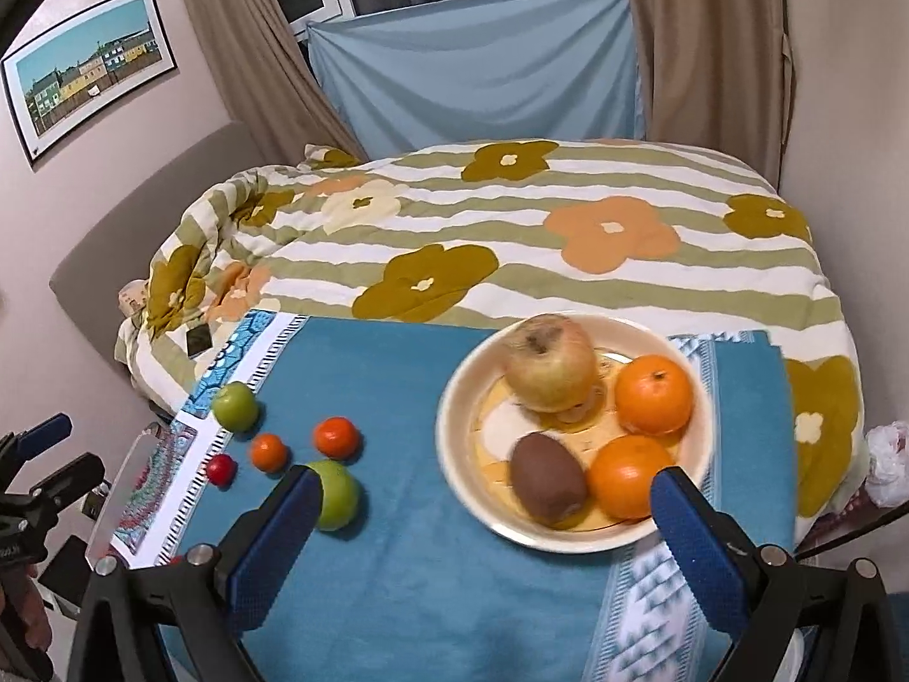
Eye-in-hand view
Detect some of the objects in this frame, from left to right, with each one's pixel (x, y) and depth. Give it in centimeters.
- small red fruit: [221, 470]; 30.8 cm
- green fruit: [235, 406]; 33.1 cm
- orange fruit: [268, 454]; 30.3 cm
- small red fruit: [337, 438]; 30.0 cm
- green fruit: [340, 490]; 25.7 cm
- white ceramic bowl: [461, 398]; 30.2 cm
- yellow red apple: [550, 363]; 26.0 cm
- orange fruit: [620, 475]; 21.3 cm
- orange fruit: [654, 395]; 24.3 cm
- striped floral bedspread: [666, 239]; 70.5 cm

